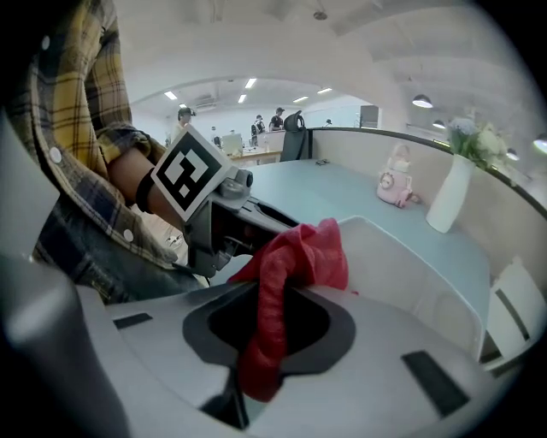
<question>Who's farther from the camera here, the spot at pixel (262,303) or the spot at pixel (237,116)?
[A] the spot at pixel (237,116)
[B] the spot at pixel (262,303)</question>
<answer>A</answer>
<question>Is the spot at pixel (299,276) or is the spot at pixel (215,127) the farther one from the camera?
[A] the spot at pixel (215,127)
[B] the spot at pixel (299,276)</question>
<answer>A</answer>
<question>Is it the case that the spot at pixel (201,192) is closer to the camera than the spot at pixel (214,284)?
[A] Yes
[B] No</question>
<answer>A</answer>
